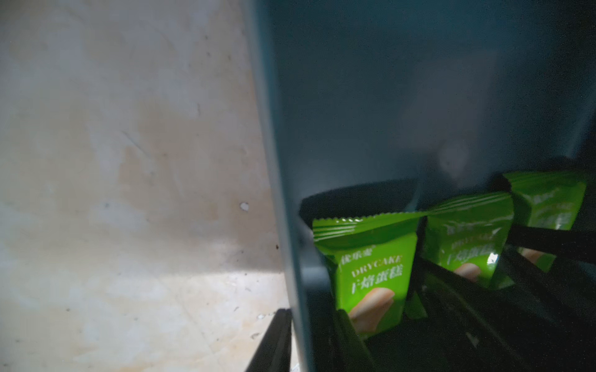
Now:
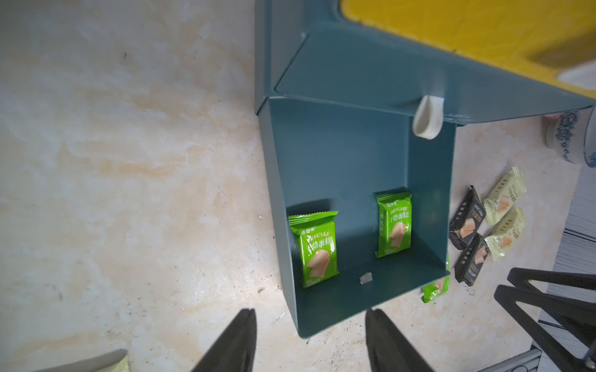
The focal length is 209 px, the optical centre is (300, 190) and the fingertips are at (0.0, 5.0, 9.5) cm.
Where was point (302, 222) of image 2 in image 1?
[342, 234]
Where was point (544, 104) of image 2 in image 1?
out of view
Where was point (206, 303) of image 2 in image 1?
[152, 360]
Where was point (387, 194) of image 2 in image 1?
[531, 173]
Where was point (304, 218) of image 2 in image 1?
[348, 225]
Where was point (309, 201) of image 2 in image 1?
[354, 188]
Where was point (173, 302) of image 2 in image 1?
[84, 365]
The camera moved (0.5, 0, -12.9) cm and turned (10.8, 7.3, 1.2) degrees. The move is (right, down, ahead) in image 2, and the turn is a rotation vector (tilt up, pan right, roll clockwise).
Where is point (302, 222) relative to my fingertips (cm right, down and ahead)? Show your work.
Same point in image 1: (342, 234)
Lens distortion: small
Without the rotation = (342, 234) rotated by (-10.8, -7.3, -1.2) degrees = (318, 276)
Shift in y = 276 − 222 = 54 px
Pixels from centre = 276 − 190 = 86 px
Depth = (focal length × move down − pixels from centre × move ahead) ÷ shift = (209 × 0 − 86 × (-12.9)) ÷ 54 = (0 − (-1109.4)) ÷ 54 = 1109.4 ÷ 54 = 20.5 cm
Right of the camera ≈ 0.1 cm
Down from the camera ≈ 2.9 cm
From the fingertips = (right, down, depth) − fingertips = (0.1, 2.9, 20.5) − (0.0, 5.0, 9.5) = (0.1, -2.1, 11.0) cm
Would closing now pinch that exact spot? no
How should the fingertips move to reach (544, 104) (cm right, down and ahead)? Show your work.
Same point in image 1: out of view, so can't triangulate
Depth ≈ 12.2 cm
Right of the camera ≈ 14.3 cm
Down from the camera ≈ -4.8 cm
From the fingertips = (right, down, depth) − fingertips = (14.3, -4.8, 12.2) − (0.0, 5.0, 9.5) = (14.3, -9.8, 2.7) cm
Would closing now pinch that exact spot? no
